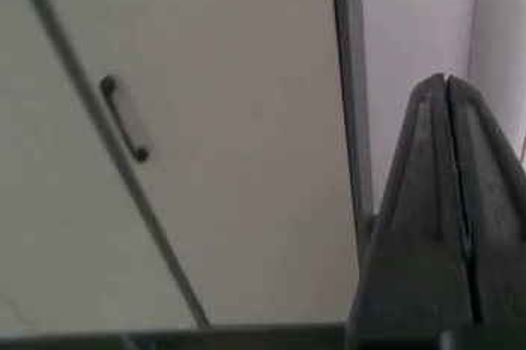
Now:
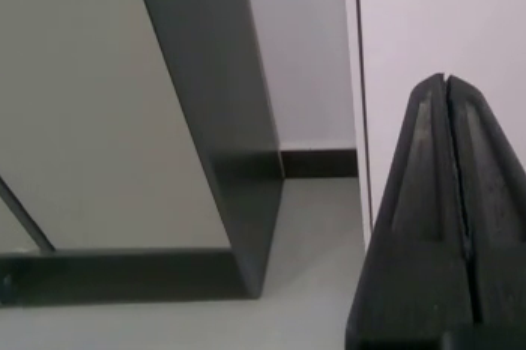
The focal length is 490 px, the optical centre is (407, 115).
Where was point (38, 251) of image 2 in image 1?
[196, 327]
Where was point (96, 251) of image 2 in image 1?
[246, 326]
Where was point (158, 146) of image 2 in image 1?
[326, 250]
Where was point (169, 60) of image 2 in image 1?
[354, 191]
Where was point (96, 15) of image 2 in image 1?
[305, 162]
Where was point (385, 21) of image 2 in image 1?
out of view
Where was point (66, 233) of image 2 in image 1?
[225, 313]
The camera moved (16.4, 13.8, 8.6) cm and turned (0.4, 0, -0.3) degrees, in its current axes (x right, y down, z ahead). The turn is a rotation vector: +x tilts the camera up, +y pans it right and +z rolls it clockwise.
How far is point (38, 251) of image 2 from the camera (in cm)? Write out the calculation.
Match in image 1: (196, 327)
Lens distortion: small
With the camera's turn undone = (196, 327) rotated by (-0.4, 0, 0.3) degrees = (194, 330)
Parallax in x = 194 - 38 = 156 px
Pixels from centre = 194 - 407 = -213 px
Depth = (focal length × move right - pixels from centre × move ahead) / parallax = (490 × 16.4 - (-213) × 8.6) / 156 = (8036 - (-1831.8)) / 156 = 9867.8 / 156 = 63.3 cm
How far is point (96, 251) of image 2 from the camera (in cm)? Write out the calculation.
Match in image 1: (246, 326)
Lens distortion: small
With the camera's turn undone = (246, 326) rotated by (-0.4, 0, 0.3) degrees = (244, 329)
Parallax in x = 244 - 96 = 148 px
Pixels from centre = 244 - 407 = -163 px
Depth = (focal length × move right - pixels from centre × move ahead) / parallax = (490 × 16.4 - (-163) × 8.6) / 148 = (8036 - (-1401.8)) / 148 = 9437.8 / 148 = 63.8 cm
